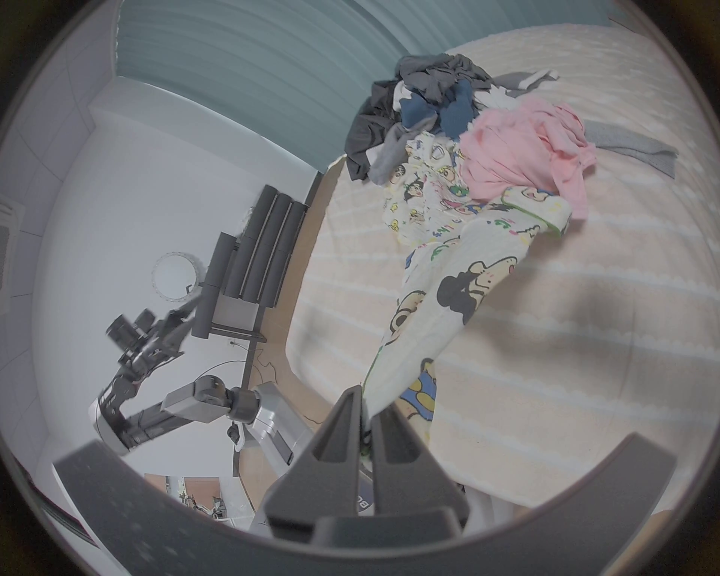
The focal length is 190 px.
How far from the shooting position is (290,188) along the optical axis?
1.920m

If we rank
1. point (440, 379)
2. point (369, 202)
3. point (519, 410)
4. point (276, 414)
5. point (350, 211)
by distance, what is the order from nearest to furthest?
point (519, 410) < point (440, 379) < point (276, 414) < point (369, 202) < point (350, 211)

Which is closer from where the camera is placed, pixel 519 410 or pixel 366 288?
pixel 519 410

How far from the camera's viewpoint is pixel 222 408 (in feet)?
1.078

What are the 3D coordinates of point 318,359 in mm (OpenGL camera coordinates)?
(-105, -184, -474)

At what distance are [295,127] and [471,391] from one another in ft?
7.325

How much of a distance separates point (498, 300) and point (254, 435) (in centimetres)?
57.3

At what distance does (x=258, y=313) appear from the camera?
2108mm

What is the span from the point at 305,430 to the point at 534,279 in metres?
0.454

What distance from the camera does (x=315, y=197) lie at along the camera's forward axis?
205.3 cm

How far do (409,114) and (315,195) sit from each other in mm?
1956

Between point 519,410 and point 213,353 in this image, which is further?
point 213,353

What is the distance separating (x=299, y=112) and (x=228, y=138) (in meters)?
0.762

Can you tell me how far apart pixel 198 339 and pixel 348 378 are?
2153 millimetres

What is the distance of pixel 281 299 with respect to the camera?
1.930 metres

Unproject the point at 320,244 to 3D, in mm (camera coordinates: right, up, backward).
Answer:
(-139, 150, -665)

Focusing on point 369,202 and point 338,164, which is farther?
point 338,164

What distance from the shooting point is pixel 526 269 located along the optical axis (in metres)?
0.215

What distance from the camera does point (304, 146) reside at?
68.11 inches

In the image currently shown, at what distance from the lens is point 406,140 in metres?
0.380

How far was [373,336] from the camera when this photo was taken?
374mm

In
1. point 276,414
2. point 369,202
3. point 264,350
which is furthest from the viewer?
point 264,350

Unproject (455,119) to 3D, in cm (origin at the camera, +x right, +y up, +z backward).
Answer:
(21.3, 37.6, -32.0)
